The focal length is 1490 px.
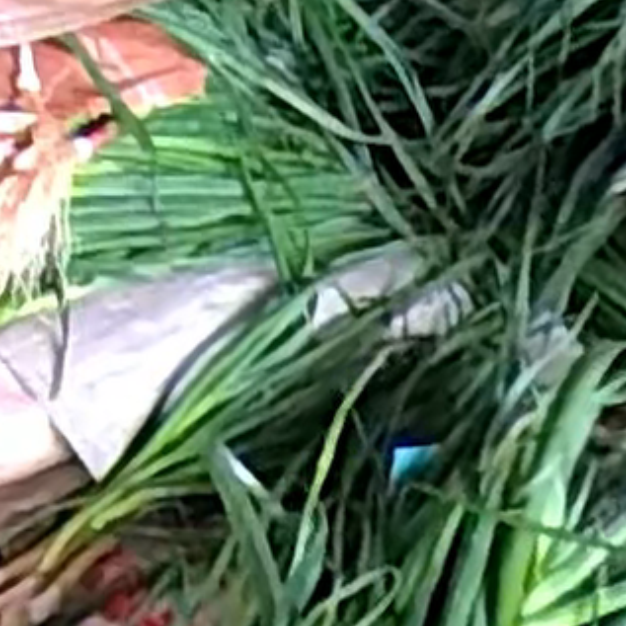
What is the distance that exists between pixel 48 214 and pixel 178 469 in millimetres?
173

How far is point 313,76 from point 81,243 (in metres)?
0.332

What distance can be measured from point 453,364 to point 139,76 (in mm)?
284

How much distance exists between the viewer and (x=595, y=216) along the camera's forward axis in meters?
1.026

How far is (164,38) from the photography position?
102.7 cm

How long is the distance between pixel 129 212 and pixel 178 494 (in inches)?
8.28

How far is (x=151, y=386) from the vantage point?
87.1 centimetres

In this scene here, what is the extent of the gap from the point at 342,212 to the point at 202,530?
0.349m

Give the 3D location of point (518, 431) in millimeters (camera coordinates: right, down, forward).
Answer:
(99, 57, 745)

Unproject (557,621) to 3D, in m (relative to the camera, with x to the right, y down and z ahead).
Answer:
(0.103, 0.131, 0.665)

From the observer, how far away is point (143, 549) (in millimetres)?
794

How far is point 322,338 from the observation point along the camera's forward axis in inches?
37.98

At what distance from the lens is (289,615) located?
63.2 cm

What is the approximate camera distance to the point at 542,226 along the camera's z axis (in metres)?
1.112

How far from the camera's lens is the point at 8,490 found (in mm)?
802

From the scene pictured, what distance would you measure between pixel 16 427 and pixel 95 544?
79 millimetres

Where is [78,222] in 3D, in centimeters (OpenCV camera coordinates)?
(-14.6, -5.6, 91.7)

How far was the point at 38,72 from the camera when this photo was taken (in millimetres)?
936
